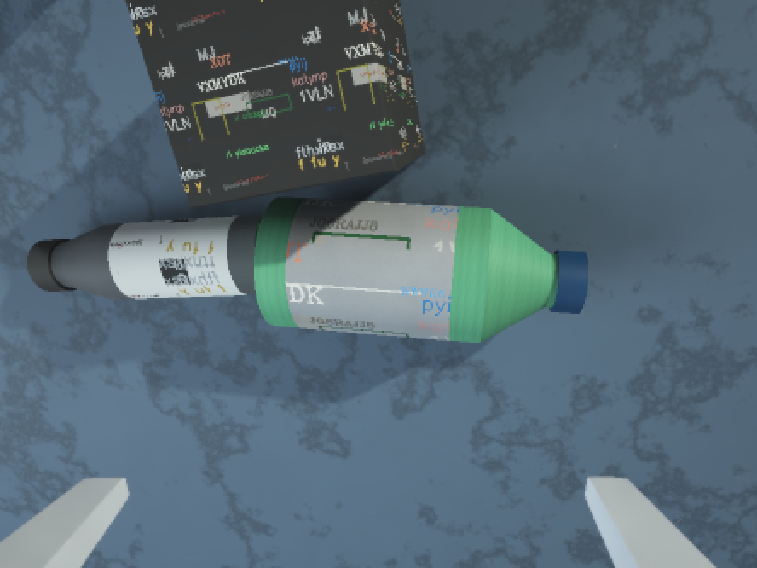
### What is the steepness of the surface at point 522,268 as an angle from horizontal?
~43°

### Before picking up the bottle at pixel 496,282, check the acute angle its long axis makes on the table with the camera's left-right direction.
~1°

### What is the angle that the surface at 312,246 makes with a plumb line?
~59°

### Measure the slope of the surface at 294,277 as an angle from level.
~5°

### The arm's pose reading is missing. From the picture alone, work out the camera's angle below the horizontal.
~70°

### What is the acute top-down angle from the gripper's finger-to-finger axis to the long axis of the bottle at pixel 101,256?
~5°

